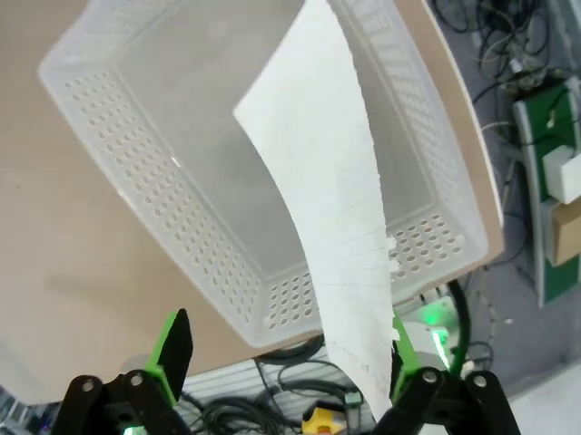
Euclidean the spot at pixel [105, 256]–the basket at [160, 181]: 6 inches.
Euclidean the spot at pixel [388, 217]–the spot at pixel [467, 233]: 3 inches.
Euclidean the spot at pixel [457, 16]–the spot at pixel [502, 170]: 25 inches.
Euclidean the spot at pixel [143, 25]–the spot at pixel [267, 199]: 7 inches.
the spot at pixel [105, 256] depth value: 13 inches.
